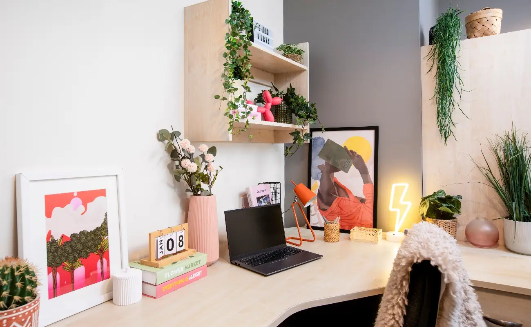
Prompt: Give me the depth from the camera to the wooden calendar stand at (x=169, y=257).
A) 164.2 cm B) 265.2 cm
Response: A

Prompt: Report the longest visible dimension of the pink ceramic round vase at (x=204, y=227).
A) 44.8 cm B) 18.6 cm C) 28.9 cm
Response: C

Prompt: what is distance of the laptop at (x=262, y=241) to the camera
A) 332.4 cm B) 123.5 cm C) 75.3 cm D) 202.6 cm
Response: D

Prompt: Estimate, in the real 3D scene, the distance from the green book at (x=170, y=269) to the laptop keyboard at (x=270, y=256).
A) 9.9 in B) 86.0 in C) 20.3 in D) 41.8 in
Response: C

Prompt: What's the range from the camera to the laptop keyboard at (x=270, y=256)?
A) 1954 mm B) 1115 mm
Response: A

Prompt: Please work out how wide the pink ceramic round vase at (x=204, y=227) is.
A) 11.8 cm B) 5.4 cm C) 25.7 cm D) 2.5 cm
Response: A

